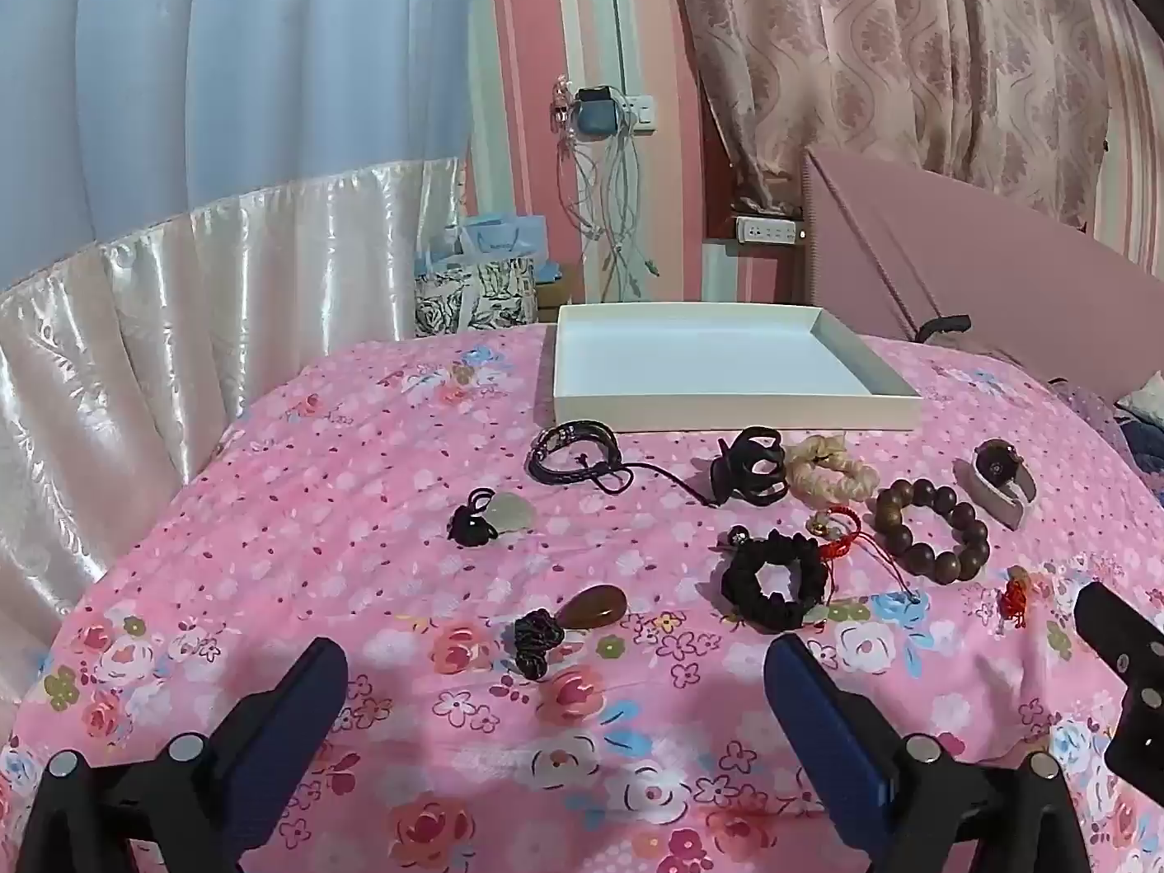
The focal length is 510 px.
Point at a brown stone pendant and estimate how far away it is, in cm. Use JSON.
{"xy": [590, 610], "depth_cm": 25.0}
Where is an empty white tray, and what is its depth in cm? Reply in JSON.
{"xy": [718, 371], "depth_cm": 46.3}
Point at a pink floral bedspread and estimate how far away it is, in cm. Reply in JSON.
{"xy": [471, 800], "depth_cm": 17.7}
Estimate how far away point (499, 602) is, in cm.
26.4
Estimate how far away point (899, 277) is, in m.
0.89
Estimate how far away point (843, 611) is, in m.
0.23
